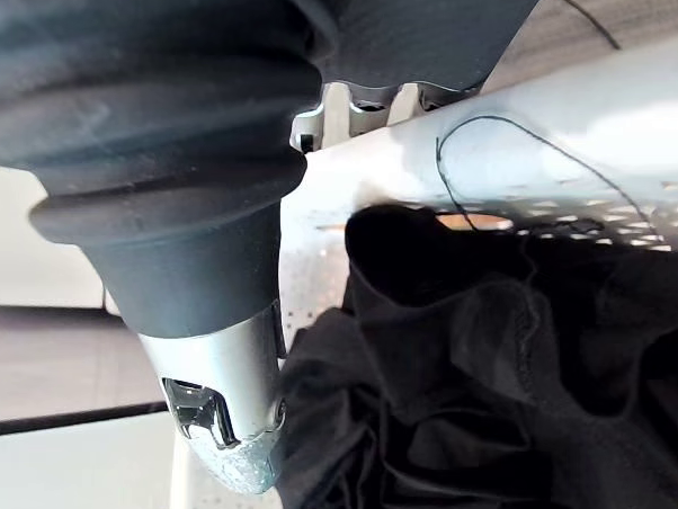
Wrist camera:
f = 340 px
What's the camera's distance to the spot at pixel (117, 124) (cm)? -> 4.0 centimetres.
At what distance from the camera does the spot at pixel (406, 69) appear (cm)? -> 7.1 centimetres.
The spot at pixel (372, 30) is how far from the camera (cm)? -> 5.5 centimetres.
